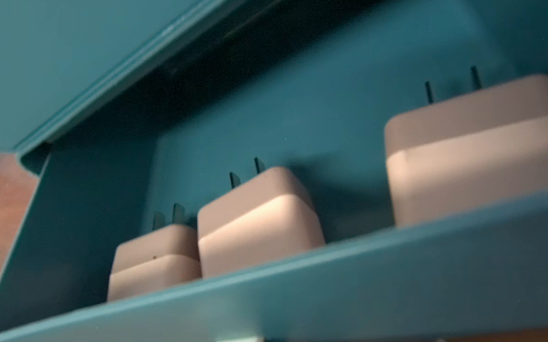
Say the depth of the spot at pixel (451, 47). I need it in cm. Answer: 11.7 centimetres
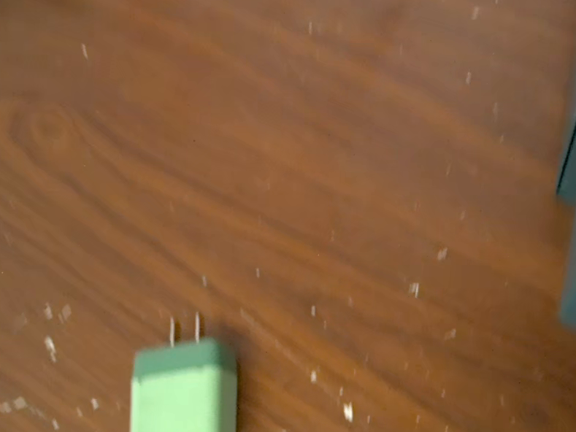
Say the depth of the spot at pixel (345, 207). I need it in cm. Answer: 28.4 centimetres
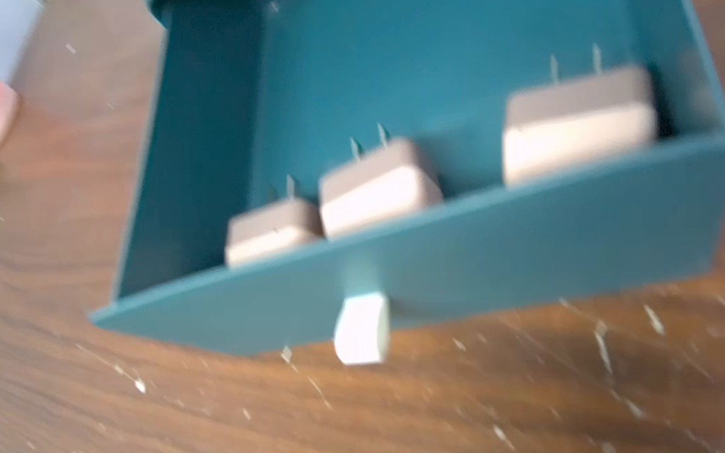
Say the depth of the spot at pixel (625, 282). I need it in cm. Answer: 13.0 centimetres
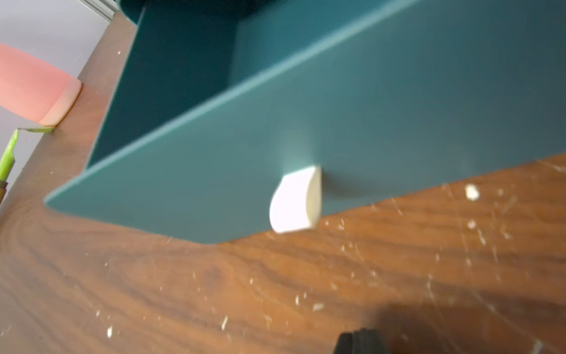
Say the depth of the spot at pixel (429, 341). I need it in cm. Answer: 8.3 centimetres
